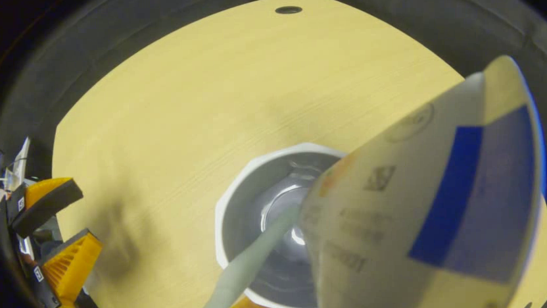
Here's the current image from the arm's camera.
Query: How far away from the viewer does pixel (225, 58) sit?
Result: 28.1 cm
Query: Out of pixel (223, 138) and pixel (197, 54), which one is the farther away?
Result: pixel (197, 54)
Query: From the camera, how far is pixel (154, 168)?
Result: 22.7 cm
